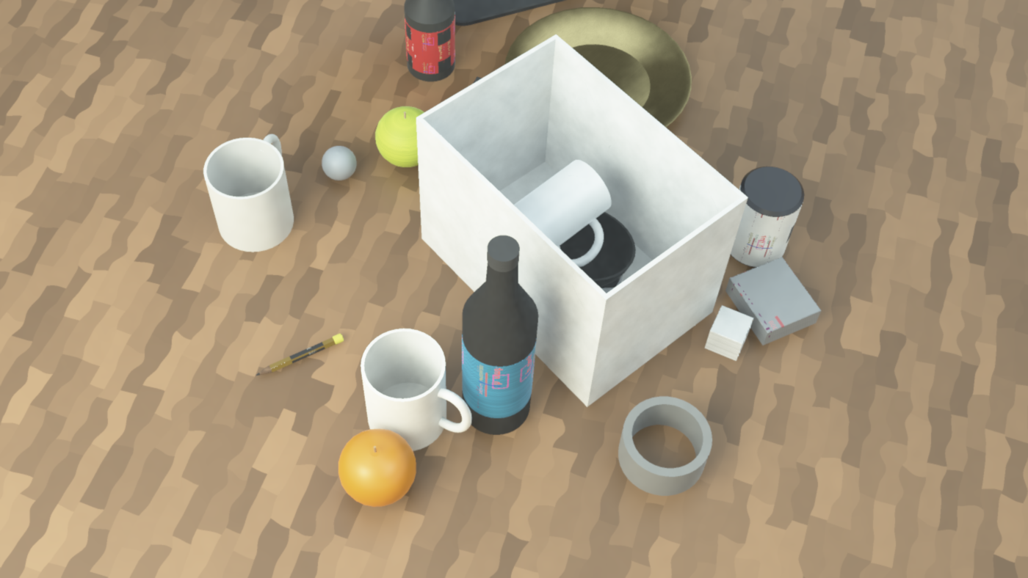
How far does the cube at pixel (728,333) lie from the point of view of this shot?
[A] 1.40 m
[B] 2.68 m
A
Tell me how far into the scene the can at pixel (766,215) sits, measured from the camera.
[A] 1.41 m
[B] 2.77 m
A
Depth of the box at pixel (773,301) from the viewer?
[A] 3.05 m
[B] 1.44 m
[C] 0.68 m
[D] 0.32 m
B
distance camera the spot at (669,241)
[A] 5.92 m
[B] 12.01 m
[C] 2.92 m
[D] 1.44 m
D
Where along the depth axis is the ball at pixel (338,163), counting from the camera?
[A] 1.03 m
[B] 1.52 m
B
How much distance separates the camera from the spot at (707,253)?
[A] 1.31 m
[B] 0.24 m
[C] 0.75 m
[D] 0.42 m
A
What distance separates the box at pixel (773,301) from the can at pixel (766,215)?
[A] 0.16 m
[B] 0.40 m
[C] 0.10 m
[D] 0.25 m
C
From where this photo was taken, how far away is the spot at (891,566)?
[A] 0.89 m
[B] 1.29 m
B
